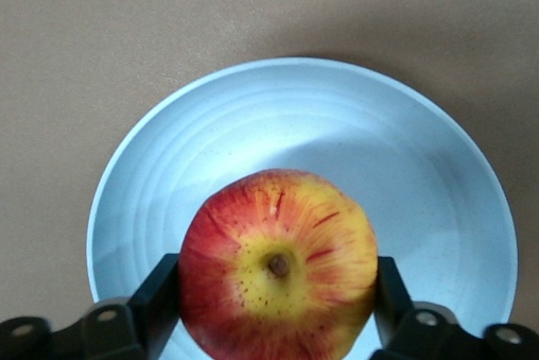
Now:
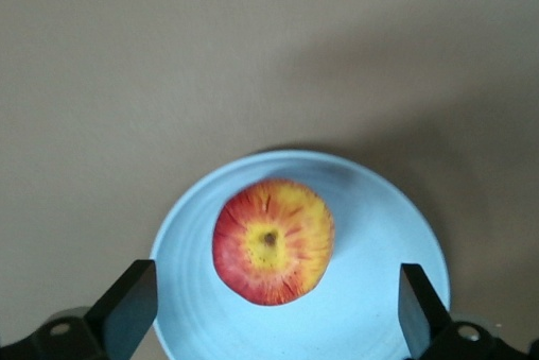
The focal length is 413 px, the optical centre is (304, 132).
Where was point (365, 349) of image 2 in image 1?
hidden
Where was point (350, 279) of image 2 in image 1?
hidden
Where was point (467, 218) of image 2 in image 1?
[537, 171]
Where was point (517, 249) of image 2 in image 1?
out of view
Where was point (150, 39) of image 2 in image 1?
out of view
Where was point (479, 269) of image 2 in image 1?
out of view
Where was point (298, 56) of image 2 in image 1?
out of view
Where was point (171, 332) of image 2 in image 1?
hidden
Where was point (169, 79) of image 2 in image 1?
out of view
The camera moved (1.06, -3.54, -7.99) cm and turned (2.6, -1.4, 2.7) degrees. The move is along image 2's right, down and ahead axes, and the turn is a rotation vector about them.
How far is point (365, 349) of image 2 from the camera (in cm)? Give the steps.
Match in image 1: hidden, so can't triangulate
Depth by eye: about 28.8 cm
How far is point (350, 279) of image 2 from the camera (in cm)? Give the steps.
Match in image 1: hidden, so can't triangulate
Depth by eye: about 28.3 cm
